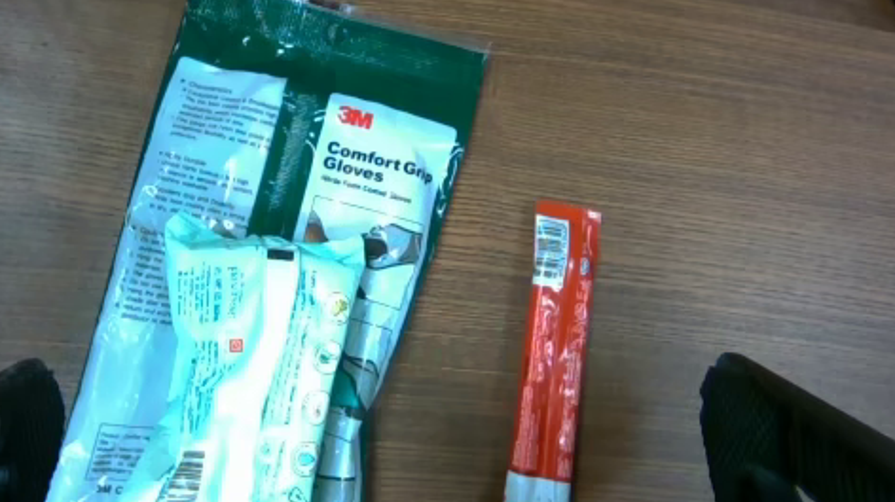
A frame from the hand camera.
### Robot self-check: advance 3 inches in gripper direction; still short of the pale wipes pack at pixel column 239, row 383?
Yes.

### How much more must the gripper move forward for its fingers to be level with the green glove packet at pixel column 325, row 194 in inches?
6.6 inches.

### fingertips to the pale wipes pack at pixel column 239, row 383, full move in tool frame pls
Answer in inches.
Left 2.1 inches, down 4.0 inches and forward 4.1 inches.

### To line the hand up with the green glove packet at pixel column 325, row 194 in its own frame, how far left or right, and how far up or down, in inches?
Left 1.0 inches and down 2.1 inches.

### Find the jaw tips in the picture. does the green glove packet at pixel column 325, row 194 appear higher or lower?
Higher.

